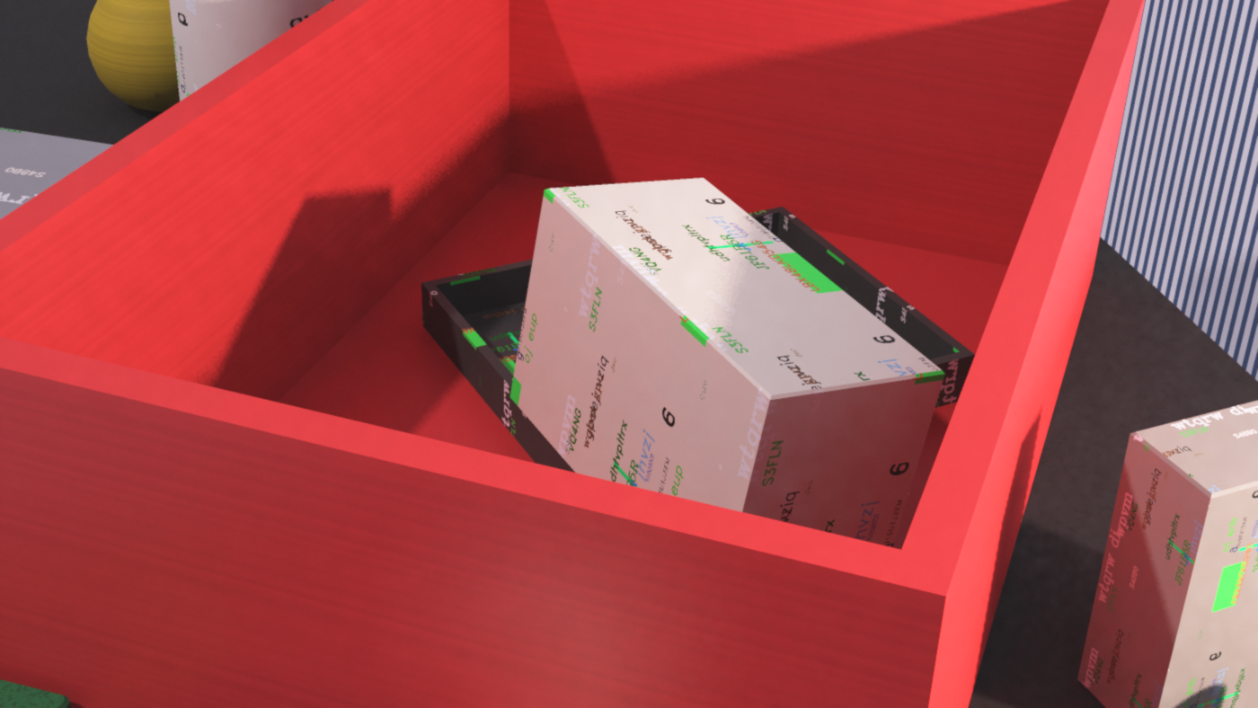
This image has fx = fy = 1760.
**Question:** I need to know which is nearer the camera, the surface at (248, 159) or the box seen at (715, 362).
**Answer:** The nearer one is the box seen at (715, 362).

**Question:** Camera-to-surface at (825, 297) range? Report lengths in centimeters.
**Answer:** That's 50.2 cm.

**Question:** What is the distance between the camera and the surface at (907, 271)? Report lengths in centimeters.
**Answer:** The camera is 69.9 cm from the surface at (907, 271).

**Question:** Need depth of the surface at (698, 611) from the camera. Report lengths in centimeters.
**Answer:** The surface at (698, 611) sits about 36.0 cm away.

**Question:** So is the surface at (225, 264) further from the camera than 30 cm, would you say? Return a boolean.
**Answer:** True

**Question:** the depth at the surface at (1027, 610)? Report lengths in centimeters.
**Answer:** The surface at (1027, 610) sits about 52.4 cm away.

